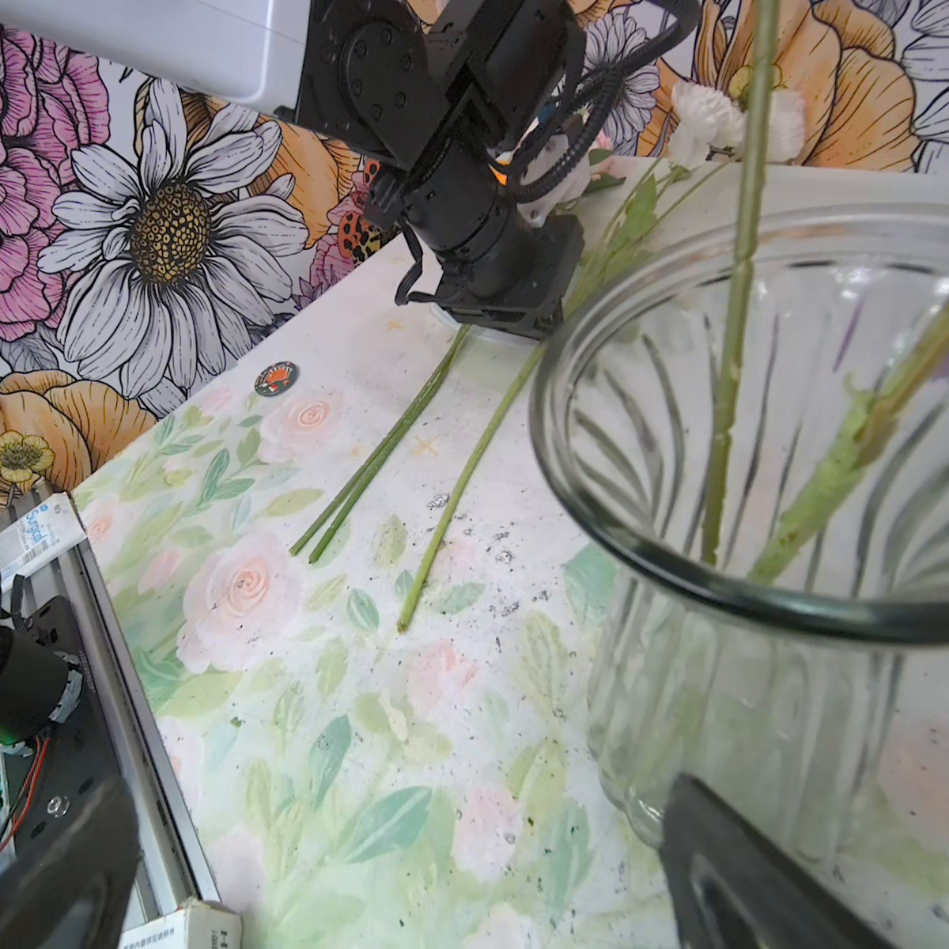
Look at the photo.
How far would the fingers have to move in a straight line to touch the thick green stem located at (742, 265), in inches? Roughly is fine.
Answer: Around 5 in to the thick green stem located at (742, 265).
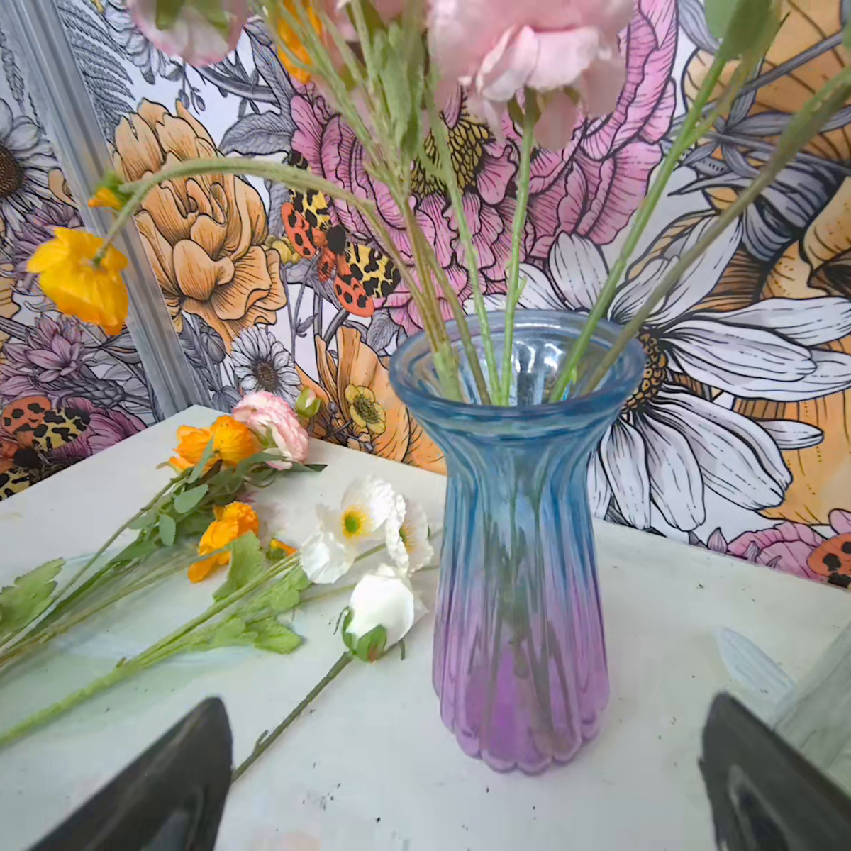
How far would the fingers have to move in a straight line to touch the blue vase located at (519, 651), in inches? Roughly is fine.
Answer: Around 6 in to the blue vase located at (519, 651).
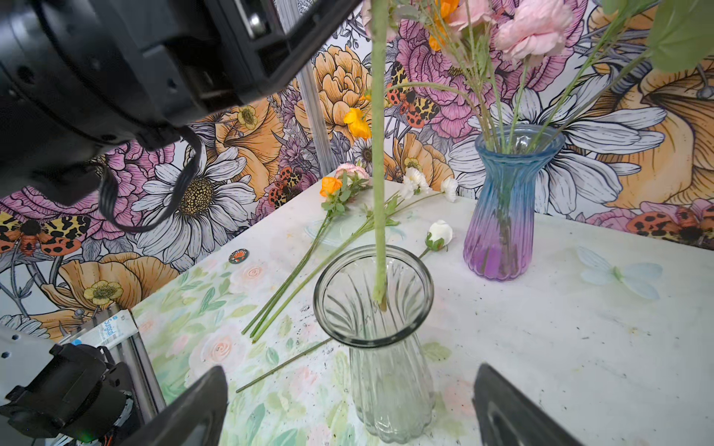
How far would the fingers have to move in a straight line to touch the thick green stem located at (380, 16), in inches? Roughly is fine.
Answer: Around 6 in to the thick green stem located at (380, 16).
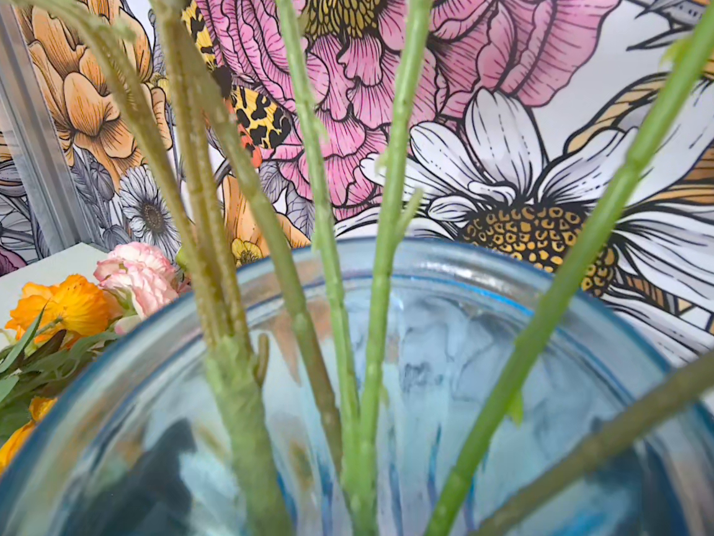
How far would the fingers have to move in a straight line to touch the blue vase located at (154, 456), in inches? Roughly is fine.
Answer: Around 2 in to the blue vase located at (154, 456).
